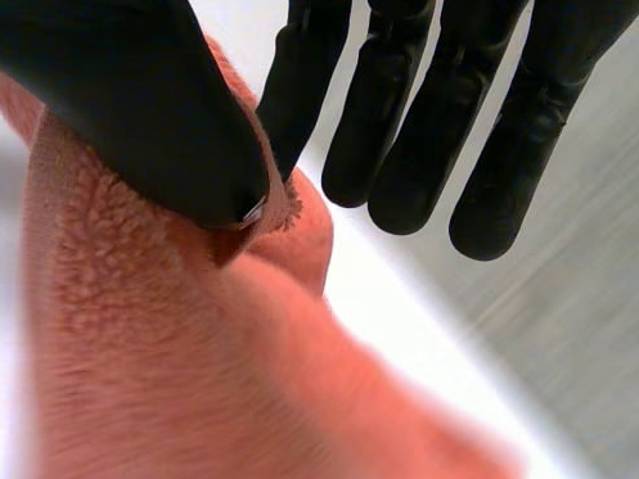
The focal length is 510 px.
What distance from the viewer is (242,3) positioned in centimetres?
79.9

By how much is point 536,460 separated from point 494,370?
0.106m

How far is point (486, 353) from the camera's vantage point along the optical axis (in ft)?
2.004

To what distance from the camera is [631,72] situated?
21.46 inches

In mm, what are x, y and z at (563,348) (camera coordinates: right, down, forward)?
(271, 121, 554)

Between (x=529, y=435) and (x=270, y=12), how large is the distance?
0.728 metres

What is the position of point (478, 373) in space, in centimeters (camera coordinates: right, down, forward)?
(19.5, 16.4, 61.3)

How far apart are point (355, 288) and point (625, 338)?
30.4 cm

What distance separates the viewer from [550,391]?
556 millimetres

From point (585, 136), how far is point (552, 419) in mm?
320

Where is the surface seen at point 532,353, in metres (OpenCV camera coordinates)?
(0.245, 0.132, 0.575)

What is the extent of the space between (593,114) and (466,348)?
0.312 m

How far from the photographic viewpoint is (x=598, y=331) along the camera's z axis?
1.750ft

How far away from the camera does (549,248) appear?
0.579 m

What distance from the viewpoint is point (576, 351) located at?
21.46 inches

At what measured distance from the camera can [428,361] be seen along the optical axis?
61.2cm

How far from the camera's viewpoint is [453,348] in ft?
2.095

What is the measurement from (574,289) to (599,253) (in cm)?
4.8
